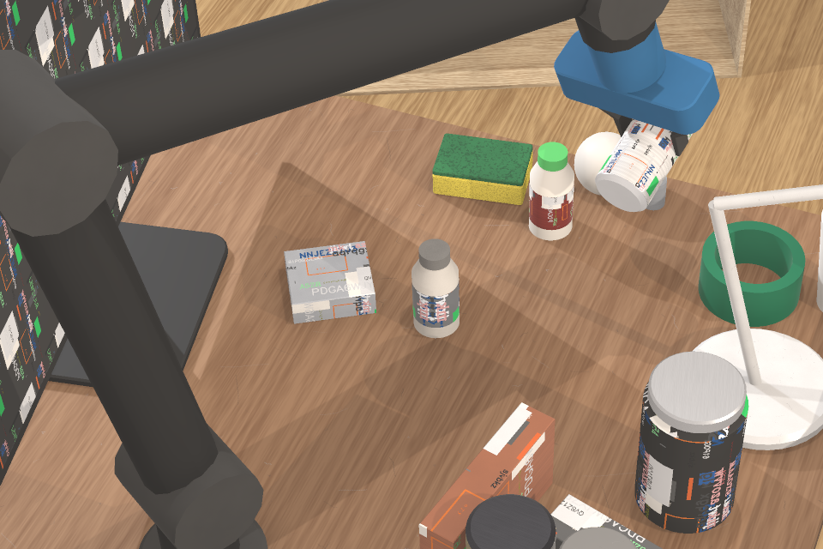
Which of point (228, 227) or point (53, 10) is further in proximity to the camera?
point (228, 227)

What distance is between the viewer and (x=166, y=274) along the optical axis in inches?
72.55

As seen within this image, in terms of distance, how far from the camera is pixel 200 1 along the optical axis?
3.430 m

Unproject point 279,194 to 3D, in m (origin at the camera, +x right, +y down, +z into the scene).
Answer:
(-0.140, -0.086, 1.937)

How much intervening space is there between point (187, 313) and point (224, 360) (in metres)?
0.069

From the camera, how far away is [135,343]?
130.8 centimetres

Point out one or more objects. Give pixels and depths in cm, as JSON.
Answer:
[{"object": "box", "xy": [330, 282], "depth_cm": 180.2}]

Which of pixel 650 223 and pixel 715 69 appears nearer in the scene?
pixel 650 223

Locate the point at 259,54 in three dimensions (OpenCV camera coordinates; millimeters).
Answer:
(-104, -151, 1245)

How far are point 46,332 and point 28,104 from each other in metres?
0.504

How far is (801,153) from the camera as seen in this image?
10.099 feet

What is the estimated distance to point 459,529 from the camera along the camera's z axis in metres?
1.506

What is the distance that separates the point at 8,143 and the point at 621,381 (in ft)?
2.570

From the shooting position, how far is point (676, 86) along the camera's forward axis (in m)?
1.542

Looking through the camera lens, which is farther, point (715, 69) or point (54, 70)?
point (715, 69)

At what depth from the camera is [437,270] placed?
1.729 metres

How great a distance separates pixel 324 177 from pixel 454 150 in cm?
14.5

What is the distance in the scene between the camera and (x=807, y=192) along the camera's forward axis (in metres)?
1.527
